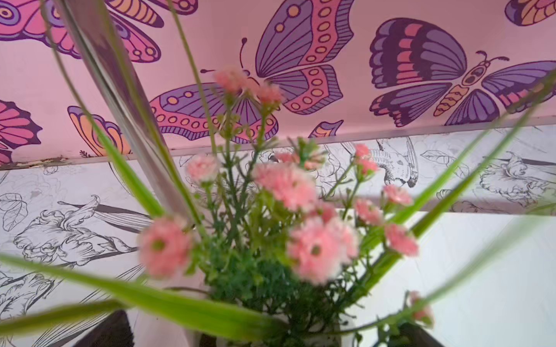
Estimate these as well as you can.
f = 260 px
1. Find the distance between the point at [95, 182] and the camera.
344 millimeters
2. Give me the range from the camera to the point seen at [111, 85].
128 millimeters
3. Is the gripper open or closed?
The gripper appears to be open, as its dark tips are apart at the bottom edge.
4. Given 300 millimeters, is the point at [488, 129] nearer the camera than that?
no
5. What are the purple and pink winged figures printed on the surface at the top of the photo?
They are butterflies.
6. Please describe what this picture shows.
The picture shows a cluster of pink flowers with green foliage and long leaves, in front of a pink surface printed with butterflies and a white surface with black line drawings.
